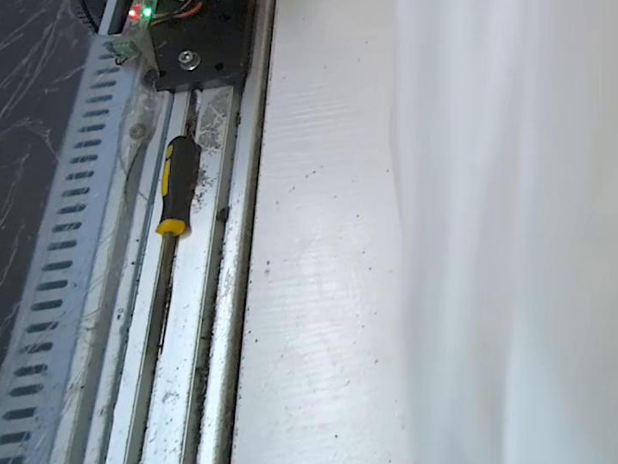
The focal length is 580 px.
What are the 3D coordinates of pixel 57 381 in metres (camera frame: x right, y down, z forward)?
(-0.126, 0.071, 0.415)

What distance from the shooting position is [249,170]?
16.60 inches

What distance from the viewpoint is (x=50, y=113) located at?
0.485 m

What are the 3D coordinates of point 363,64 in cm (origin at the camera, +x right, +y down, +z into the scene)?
(3.6, -11.0, 42.0)

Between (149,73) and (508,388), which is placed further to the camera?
(149,73)

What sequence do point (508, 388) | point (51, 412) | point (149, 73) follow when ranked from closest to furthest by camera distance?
point (508, 388) < point (51, 412) < point (149, 73)

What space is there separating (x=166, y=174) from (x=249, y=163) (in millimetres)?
48

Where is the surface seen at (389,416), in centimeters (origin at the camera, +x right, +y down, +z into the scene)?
(4.6, 9.2, 34.4)

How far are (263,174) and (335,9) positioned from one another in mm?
129

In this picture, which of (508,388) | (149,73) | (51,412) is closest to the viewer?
(508,388)

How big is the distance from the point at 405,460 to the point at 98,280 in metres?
0.212

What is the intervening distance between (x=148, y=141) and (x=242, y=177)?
0.072 meters

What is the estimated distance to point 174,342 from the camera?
15.69 inches

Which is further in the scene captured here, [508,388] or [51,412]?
[51,412]

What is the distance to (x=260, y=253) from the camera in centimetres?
40.1

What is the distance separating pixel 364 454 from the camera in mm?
343

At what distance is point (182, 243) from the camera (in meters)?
0.417

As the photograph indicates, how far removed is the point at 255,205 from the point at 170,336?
0.082 metres

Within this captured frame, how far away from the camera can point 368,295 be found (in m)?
0.369

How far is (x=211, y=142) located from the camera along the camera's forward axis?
1.428ft

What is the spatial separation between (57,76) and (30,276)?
138 mm

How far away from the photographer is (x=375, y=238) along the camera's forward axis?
1.241 feet
